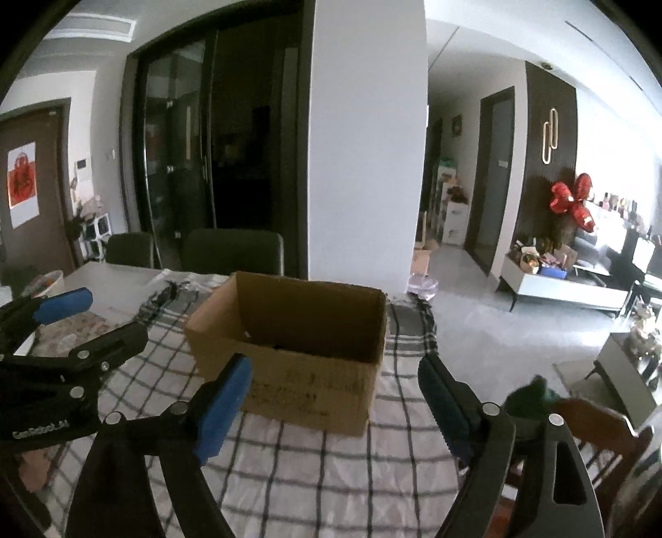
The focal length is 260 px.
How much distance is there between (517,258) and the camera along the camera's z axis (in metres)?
1.76

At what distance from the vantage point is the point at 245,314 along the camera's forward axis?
0.41 meters

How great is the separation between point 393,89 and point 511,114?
74.15 inches

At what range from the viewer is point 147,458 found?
21.6cm

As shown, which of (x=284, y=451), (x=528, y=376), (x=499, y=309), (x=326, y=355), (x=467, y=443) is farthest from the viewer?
(x=499, y=309)

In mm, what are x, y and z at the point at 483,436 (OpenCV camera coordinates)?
(51, 52, 65)

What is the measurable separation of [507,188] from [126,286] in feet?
9.58

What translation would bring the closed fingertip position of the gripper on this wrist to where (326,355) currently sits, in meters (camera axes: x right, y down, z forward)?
(-0.015, 0.082, 0.290)

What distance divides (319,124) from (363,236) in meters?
0.65

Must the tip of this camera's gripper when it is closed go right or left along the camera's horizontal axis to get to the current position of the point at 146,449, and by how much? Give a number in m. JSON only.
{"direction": "left", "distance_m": 0.068}

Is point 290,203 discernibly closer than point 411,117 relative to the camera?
No

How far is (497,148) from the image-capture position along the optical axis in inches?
86.93

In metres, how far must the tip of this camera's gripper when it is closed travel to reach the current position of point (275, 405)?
0.21

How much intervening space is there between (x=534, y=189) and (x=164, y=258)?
324.7 centimetres

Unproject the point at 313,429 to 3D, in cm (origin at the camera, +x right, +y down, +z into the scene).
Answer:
(-2.8, 19.5, 30.5)

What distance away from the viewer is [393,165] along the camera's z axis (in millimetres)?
1162

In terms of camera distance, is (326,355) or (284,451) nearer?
(284,451)

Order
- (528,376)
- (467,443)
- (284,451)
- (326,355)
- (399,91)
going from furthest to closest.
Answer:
(528,376), (399,91), (326,355), (284,451), (467,443)

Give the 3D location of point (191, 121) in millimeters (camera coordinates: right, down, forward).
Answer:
(-943, -1072, 1227)

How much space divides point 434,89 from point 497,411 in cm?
429.9

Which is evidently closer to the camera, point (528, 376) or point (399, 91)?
point (399, 91)

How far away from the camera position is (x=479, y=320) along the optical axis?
174.0 centimetres

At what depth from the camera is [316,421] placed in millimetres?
292

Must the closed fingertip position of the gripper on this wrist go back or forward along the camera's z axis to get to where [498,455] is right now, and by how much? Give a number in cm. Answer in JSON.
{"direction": "back", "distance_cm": 7.6}

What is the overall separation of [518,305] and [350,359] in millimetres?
2245

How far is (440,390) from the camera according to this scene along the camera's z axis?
95 millimetres

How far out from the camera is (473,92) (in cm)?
233.0
